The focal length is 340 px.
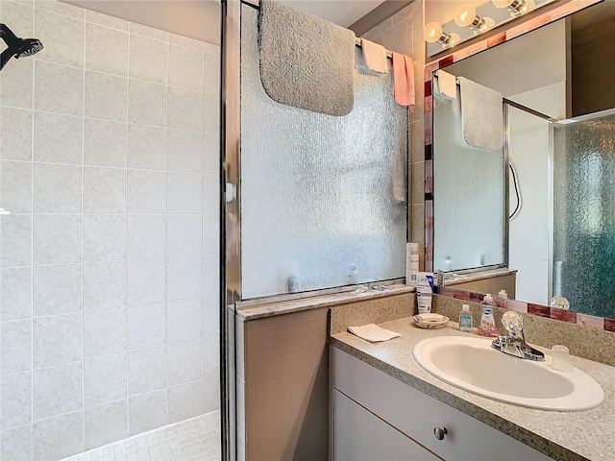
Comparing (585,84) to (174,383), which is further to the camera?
(174,383)

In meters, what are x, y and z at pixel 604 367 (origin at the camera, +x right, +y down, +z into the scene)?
(0.89, 0.41, 1.01)

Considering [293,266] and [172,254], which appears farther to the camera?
[172,254]

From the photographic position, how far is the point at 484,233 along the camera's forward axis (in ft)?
4.77

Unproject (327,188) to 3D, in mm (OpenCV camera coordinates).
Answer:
(81, -171, 1392)

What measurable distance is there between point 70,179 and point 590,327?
2.28 meters

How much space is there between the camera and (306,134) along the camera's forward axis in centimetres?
133

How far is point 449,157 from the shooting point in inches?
61.4

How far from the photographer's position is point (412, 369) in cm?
102

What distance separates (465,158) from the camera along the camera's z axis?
1.52m

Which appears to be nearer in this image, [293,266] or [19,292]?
[293,266]

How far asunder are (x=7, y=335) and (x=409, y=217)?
201 centimetres

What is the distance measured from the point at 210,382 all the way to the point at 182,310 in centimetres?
52

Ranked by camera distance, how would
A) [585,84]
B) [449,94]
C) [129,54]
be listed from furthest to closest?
[129,54] → [449,94] → [585,84]

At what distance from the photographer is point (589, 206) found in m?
1.09

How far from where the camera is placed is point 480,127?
144 cm

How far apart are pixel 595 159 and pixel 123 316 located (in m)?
2.22

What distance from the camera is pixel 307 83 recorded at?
4.20 ft

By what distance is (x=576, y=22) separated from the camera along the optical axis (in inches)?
45.2

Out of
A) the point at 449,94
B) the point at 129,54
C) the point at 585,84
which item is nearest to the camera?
the point at 585,84

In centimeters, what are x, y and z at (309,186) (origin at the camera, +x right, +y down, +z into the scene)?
(1, -17, 134)

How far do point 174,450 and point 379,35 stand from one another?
2508 millimetres

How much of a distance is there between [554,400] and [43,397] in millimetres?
2152
